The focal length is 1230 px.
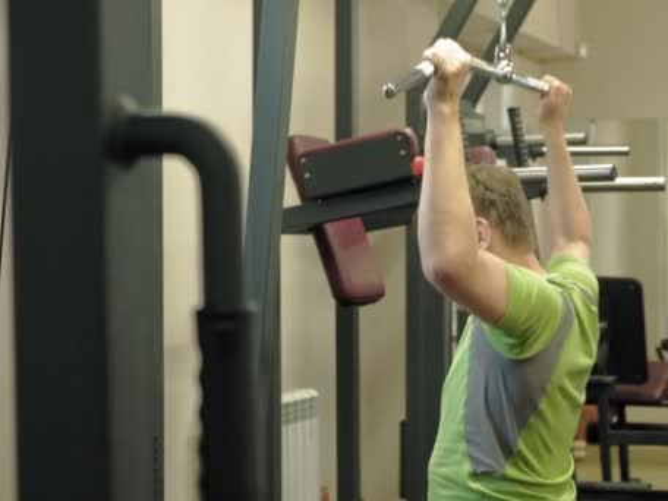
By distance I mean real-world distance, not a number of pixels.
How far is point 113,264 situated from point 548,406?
4.99 ft

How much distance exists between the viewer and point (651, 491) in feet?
18.8

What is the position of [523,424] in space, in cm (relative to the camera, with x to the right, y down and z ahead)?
(32, 29, 206)

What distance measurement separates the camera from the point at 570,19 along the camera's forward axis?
743 centimetres

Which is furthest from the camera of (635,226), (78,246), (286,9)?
(635,226)

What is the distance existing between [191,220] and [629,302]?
9.03 ft

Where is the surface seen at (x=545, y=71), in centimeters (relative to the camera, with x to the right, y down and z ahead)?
(133, -112, 769)

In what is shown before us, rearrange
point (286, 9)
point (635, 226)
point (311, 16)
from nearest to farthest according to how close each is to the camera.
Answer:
point (286, 9)
point (311, 16)
point (635, 226)

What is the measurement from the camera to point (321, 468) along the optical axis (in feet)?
16.1

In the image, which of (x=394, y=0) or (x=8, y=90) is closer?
(x=8, y=90)

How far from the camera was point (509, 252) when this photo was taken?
2.10m

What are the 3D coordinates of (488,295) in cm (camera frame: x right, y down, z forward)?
(23, 7, 186)

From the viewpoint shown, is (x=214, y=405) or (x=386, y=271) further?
(x=386, y=271)

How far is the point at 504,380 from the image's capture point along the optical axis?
2.04m

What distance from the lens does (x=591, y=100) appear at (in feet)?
24.3

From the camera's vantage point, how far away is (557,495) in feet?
6.87

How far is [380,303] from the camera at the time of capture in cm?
570

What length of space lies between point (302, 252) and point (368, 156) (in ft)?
5.51

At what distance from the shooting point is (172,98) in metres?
3.97

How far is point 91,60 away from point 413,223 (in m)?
3.13

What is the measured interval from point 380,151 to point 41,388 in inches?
104

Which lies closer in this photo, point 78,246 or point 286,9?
point 78,246

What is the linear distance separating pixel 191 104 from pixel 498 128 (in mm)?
3397
